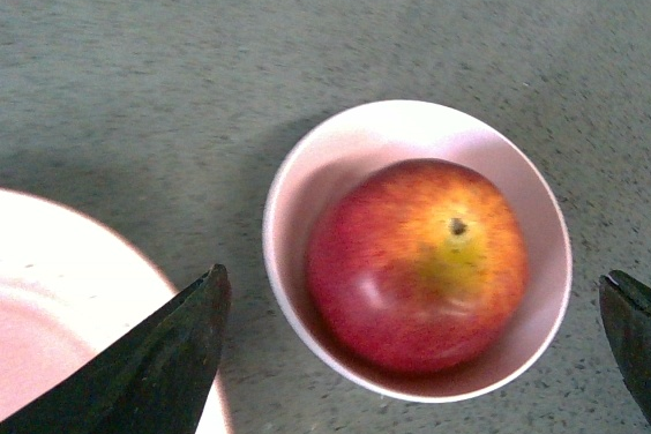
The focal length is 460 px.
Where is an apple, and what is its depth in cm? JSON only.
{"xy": [416, 263], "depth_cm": 13.9}
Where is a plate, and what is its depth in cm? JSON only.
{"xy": [35, 278], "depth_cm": 17.2}
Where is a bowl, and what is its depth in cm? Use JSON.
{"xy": [317, 176], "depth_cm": 18.7}
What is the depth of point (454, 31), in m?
0.288
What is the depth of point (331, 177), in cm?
19.3
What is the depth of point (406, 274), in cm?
13.9
